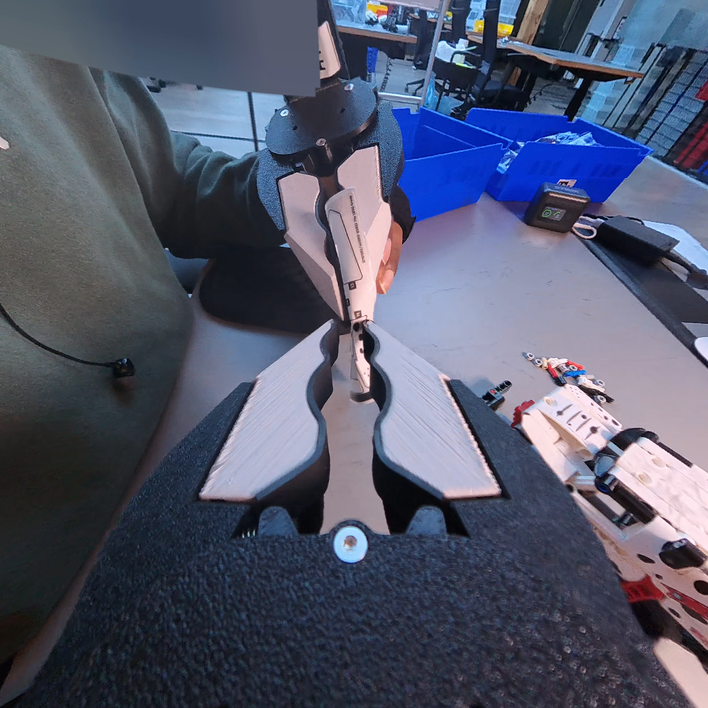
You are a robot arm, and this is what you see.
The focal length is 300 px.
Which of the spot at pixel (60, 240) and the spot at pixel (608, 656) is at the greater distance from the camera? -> spot at pixel (60, 240)
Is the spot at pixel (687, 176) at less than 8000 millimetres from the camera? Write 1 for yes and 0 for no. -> 1
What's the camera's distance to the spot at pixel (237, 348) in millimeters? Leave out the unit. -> 287
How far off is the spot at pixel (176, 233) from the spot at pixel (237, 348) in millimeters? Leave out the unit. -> 168
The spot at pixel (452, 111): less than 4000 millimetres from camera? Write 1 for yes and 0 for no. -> 1
